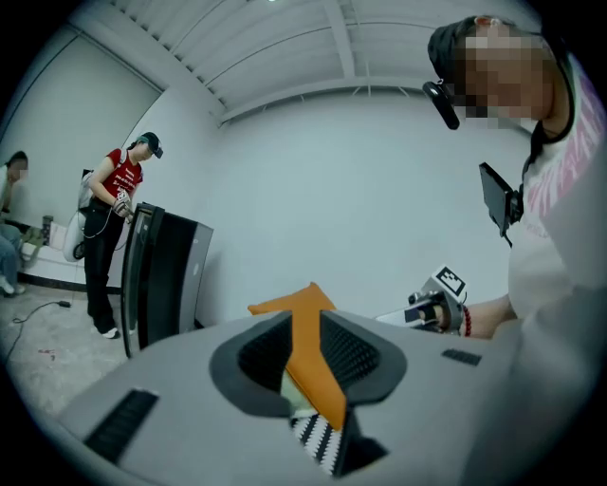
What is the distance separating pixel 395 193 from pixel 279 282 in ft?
3.012

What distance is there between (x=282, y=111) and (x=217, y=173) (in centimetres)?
96.4

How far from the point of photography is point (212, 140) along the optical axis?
1382mm

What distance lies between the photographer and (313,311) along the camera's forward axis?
0.551 m

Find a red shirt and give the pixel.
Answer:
(123, 176)

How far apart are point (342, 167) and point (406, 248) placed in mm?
656

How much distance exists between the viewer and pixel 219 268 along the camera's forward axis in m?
1.017

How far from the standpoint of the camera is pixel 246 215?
1037 millimetres

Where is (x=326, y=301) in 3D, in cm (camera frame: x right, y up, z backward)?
(10.3, -27.7, -64.3)

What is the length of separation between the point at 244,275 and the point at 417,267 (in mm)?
1089

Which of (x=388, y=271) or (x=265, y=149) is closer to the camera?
(x=388, y=271)

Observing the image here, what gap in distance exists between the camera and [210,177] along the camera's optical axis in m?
1.286

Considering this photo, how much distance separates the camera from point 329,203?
0.873 m

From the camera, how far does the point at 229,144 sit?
1.319 m

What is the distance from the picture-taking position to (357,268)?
2.463 ft

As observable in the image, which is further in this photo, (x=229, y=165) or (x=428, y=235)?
(x=229, y=165)

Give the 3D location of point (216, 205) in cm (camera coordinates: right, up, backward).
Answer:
(-79.8, 33.8, -115.8)

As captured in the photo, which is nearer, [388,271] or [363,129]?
[388,271]
